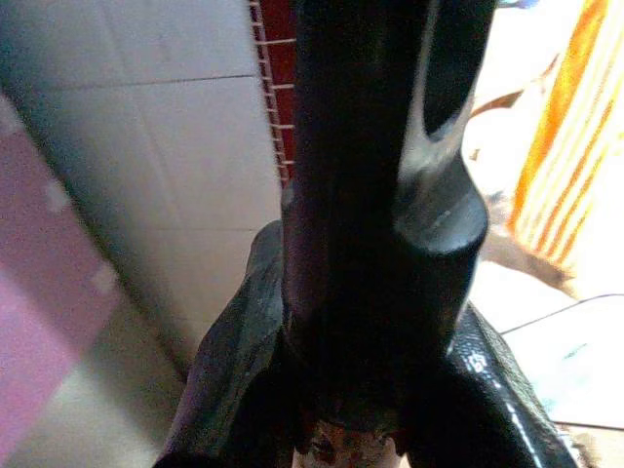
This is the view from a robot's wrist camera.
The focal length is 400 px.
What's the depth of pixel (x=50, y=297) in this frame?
About 49.3 centimetres.
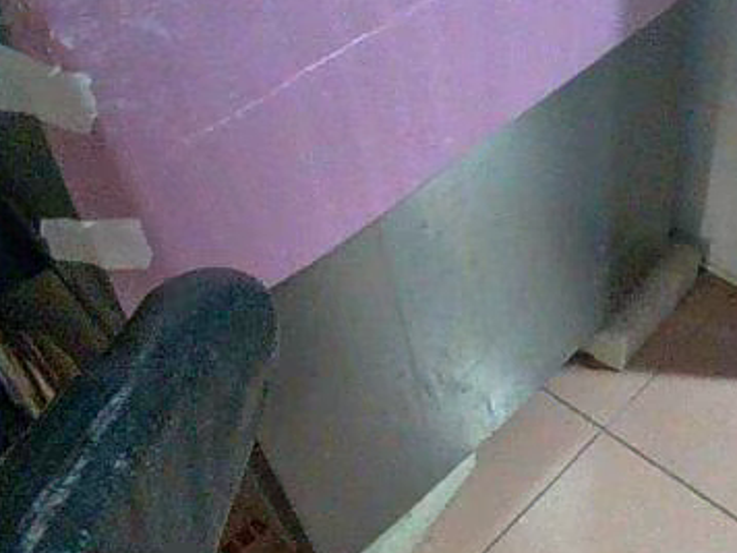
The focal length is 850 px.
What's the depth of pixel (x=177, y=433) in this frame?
About 7.5 centimetres.
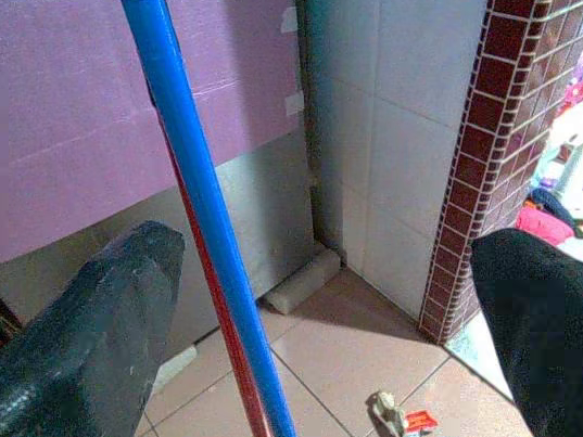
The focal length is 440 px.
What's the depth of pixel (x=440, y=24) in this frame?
About 62.9 centimetres.
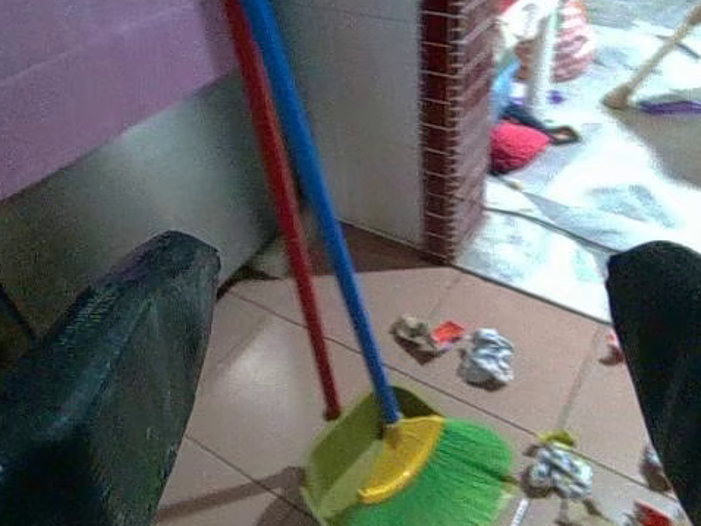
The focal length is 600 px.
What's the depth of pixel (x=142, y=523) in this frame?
About 7.5 centimetres.
